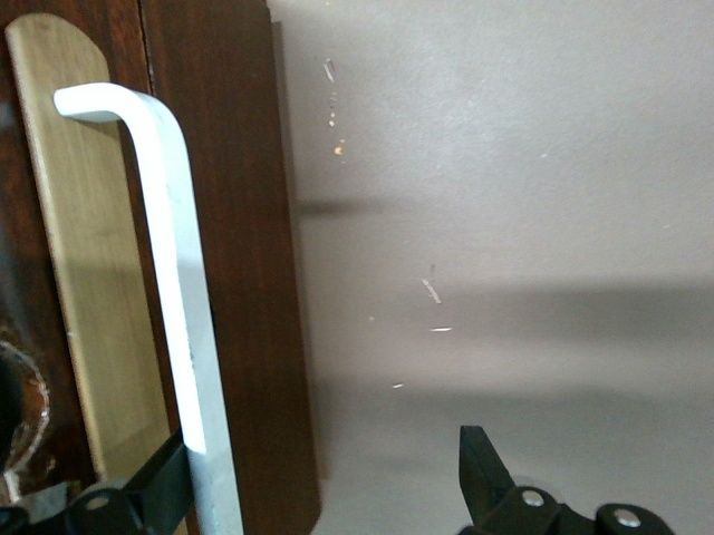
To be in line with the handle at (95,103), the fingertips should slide 2.6 inches left.
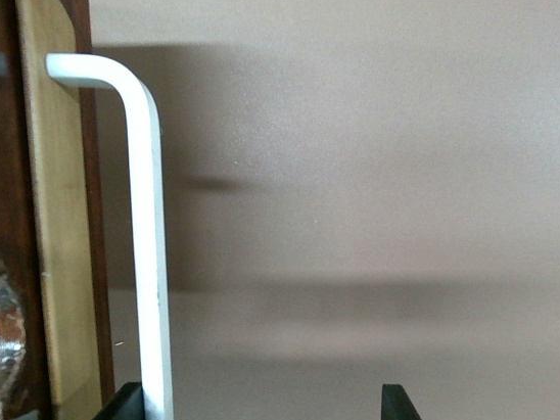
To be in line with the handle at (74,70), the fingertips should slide 2.4 inches left.
